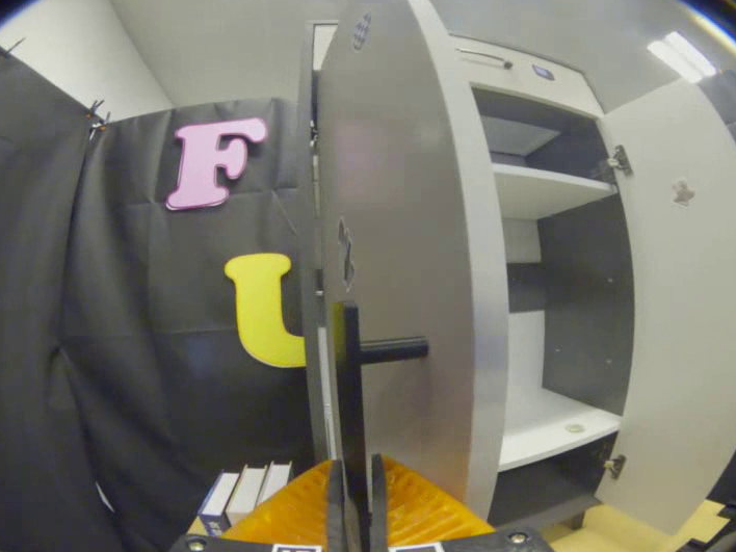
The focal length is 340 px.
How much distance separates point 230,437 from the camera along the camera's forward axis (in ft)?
2.148

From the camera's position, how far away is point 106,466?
54.0cm

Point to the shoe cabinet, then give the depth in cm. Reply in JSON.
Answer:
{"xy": [536, 76], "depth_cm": 26.1}

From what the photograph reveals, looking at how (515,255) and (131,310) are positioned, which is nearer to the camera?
(515,255)

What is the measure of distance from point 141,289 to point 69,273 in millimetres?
234

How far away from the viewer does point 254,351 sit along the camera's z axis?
2.296 ft

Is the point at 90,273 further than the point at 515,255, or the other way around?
the point at 90,273

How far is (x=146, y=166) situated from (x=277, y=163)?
353 mm

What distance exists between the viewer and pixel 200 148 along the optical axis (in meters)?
0.722

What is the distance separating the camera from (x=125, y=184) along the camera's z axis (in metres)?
0.658

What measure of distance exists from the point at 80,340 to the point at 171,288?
0.990 feet

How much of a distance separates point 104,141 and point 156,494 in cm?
113.2

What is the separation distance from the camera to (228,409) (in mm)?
663

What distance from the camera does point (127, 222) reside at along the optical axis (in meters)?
0.650

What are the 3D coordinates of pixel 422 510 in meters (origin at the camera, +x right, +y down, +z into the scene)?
(0.018, 0.081, 0.077)

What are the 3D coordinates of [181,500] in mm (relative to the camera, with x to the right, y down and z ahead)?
(-508, 688, 599)

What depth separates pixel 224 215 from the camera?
0.722 metres
